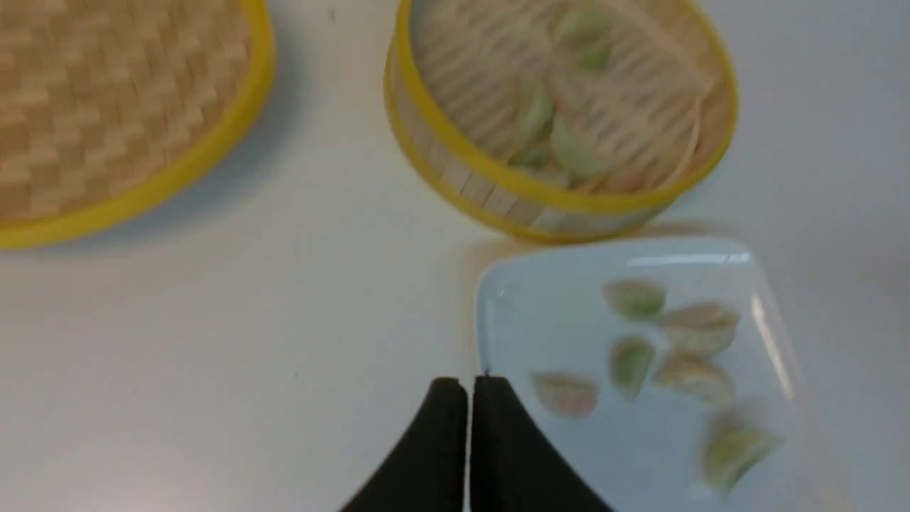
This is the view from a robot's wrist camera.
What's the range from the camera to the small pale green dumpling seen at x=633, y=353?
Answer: 44.1 centimetres
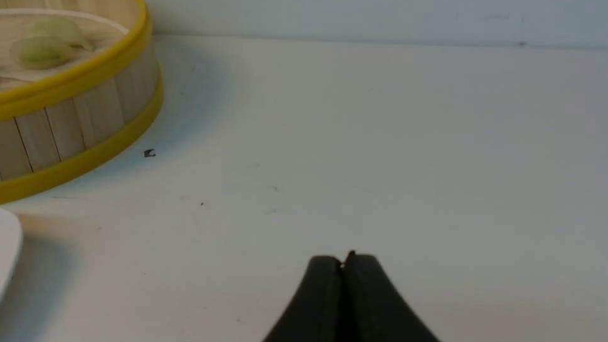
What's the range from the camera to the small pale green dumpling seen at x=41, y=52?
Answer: 43.9 centimetres
